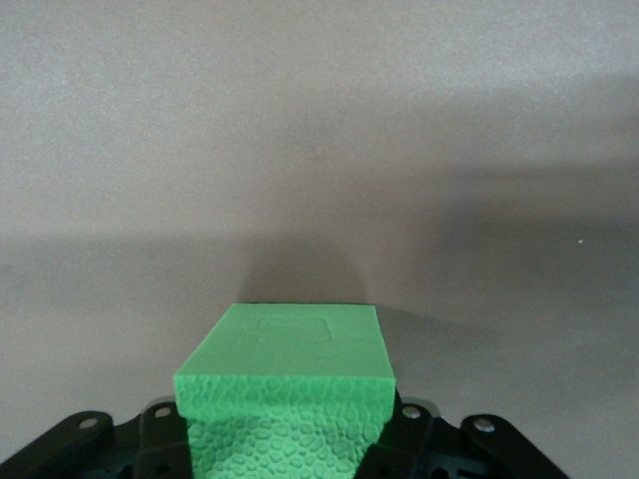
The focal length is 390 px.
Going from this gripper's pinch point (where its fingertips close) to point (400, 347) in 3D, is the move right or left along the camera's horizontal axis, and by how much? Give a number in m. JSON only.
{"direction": "right", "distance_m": 0.044}

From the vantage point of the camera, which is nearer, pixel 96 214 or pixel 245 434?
pixel 245 434

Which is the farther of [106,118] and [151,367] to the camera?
[151,367]

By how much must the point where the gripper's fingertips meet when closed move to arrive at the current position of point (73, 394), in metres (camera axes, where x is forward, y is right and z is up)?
(0.009, -0.102, -0.006)

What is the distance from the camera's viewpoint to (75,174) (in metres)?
0.154

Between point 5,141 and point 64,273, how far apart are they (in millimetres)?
57

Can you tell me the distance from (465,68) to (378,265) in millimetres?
83

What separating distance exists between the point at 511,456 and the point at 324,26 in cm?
14.9

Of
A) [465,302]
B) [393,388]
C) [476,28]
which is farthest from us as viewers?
[465,302]

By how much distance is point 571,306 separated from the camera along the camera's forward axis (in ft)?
0.539

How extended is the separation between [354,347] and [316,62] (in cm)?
10.5

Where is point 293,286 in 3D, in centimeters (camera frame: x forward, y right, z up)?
(16.3, -1.2, -1.8)

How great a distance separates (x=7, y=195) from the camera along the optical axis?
156 millimetres

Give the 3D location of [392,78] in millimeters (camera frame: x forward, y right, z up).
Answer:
(147, 27, 63)

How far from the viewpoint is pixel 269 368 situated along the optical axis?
10.5cm

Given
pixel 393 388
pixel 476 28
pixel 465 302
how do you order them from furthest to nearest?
pixel 465 302 > pixel 476 28 > pixel 393 388

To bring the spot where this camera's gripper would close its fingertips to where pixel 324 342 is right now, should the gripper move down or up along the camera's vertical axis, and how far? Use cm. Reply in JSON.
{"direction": "up", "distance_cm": 3.1}

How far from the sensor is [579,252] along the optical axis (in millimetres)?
160

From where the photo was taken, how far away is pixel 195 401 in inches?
4.01

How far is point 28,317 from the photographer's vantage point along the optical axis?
6.55 inches

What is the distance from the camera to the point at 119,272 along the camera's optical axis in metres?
0.162

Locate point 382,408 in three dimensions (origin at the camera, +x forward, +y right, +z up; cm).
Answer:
(10.2, 1.6, -4.4)

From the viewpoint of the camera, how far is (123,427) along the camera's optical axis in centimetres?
11.3

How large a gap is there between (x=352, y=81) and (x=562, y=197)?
96 millimetres

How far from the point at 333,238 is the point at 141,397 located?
0.113 metres

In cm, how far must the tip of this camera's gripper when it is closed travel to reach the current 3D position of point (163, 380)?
6.1
